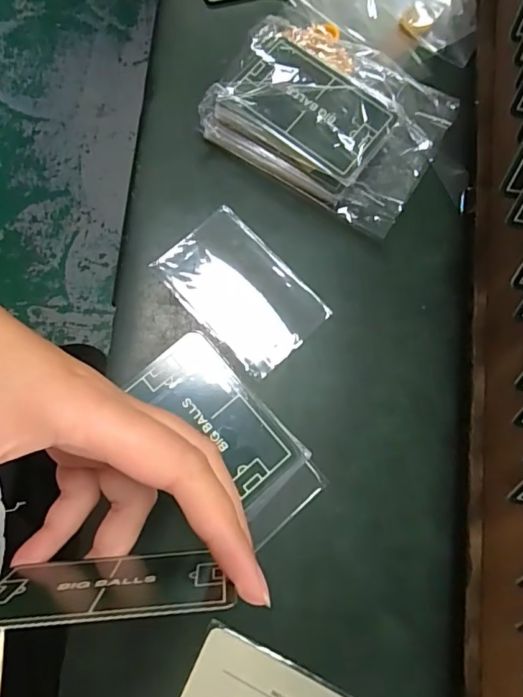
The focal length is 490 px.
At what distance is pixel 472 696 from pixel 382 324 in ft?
0.548

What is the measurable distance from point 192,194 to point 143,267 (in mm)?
54

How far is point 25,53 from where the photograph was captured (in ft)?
3.721

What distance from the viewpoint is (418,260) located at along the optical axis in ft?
0.918

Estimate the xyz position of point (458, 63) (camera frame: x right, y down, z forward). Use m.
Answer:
(0.125, -0.184, 0.311)

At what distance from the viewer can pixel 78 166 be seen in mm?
1070

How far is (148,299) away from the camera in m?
0.264

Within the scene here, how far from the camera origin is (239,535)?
0.160 metres

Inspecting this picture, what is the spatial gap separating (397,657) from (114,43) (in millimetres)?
1392

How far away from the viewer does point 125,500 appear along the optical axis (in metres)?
0.200

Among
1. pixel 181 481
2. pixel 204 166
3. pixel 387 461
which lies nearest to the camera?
pixel 181 481

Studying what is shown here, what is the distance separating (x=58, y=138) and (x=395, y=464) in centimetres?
113.7

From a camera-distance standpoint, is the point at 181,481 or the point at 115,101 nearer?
the point at 181,481

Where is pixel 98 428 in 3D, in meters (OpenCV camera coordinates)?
(-0.054, 0.025, 0.157)

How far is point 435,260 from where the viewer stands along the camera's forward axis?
0.924 ft

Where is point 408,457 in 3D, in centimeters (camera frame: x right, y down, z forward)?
(7.3, 5.4, 25.8)

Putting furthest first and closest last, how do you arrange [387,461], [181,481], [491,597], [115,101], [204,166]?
[115,101], [204,166], [387,461], [491,597], [181,481]

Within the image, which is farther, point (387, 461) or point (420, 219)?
point (420, 219)

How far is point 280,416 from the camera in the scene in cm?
25.9

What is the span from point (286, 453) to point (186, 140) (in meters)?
0.189

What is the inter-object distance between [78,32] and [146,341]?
1.294 meters

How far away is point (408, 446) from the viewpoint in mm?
260

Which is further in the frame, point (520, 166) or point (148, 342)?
point (148, 342)
